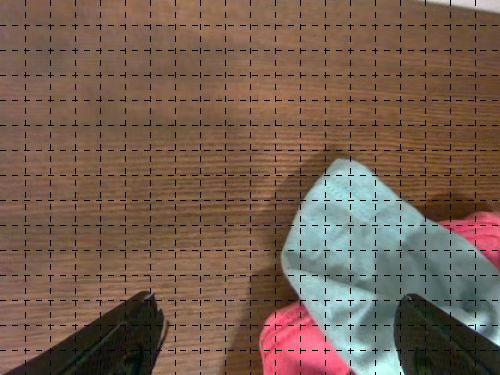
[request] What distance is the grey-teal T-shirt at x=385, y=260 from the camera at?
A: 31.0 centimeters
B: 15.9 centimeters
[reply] B
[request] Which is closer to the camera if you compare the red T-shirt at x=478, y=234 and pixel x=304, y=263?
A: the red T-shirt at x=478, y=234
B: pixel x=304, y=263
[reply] B
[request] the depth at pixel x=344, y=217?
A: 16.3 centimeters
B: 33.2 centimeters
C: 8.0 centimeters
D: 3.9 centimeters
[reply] A
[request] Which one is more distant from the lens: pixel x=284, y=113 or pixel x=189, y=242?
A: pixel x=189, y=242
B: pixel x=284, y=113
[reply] B
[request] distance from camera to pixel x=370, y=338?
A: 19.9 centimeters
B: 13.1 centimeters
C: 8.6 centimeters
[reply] B
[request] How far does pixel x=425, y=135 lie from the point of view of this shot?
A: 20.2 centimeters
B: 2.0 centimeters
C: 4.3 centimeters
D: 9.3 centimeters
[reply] A
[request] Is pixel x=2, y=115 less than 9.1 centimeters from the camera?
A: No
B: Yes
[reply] A
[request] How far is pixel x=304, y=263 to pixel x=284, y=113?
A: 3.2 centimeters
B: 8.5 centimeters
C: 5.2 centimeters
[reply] B
